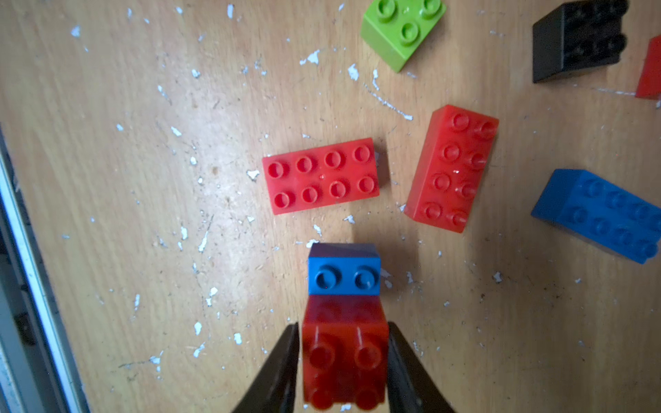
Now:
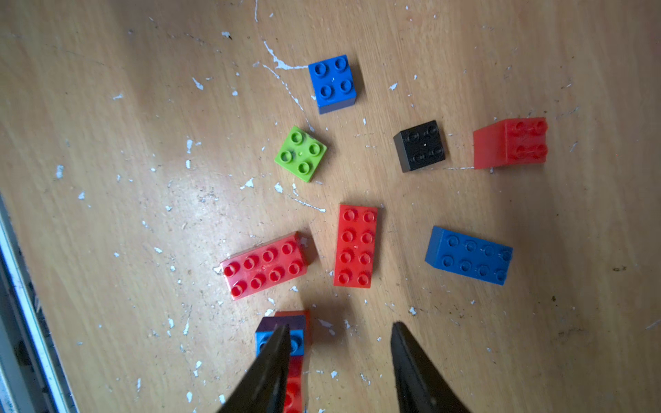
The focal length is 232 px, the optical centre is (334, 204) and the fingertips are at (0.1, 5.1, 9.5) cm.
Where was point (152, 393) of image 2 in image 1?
[153, 315]
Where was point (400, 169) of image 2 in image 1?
[531, 77]
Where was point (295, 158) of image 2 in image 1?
[397, 15]
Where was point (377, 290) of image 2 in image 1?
[458, 241]
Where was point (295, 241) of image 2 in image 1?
[372, 148]
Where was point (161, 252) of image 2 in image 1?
[180, 135]
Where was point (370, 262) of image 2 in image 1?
[471, 198]
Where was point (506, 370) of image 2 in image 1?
[596, 371]
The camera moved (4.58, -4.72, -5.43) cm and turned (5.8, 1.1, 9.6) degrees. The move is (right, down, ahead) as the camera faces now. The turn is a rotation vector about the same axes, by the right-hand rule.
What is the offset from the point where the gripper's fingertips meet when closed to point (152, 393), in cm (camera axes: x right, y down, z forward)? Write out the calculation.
Match in image 1: (153, 315)
Lens distortion: small, but non-square pixels can throw off triangulation
Depth by eye ≈ 20.8 cm
Right of the camera ≈ -16.4 cm
Down from the camera ≈ 15.8 cm
From the fingertips = (right, down, depth) - fingertips = (-16.4, 15.8, 20.8) - (0.1, 5.1, 9.5) = (-16.5, 10.7, 11.3) cm
If I closed now, would that point be between the fingertips? no
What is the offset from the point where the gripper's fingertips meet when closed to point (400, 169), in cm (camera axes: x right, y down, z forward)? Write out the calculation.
Match in image 1: (531, 77)
Lens distortion: small
Corrected for the turn = (531, 77) rotated by (-5.8, -1.1, -9.6) degrees = (493, 80)
Parallax in x = 493 - 400 = 93 px
Pixels from centre = 493 - 334 = 159 px
Depth = (focal length * move right - pixels from centre * move ahead) / parallax = (232 * 4.58 - 159 * (-5.43)) / 93 = (1062.56 - (-863.37)) / 93 = 1925.93 / 93 = 20.7 cm
Right of the camera ≈ 5.9 cm
Down from the camera ≈ -2.9 cm
From the fingertips = (right, down, depth) - fingertips = (5.9, -2.9, 20.7) - (0.1, 5.1, 9.5) = (5.8, -8.0, 11.2) cm
If I closed now, would that point be between the fingertips? no
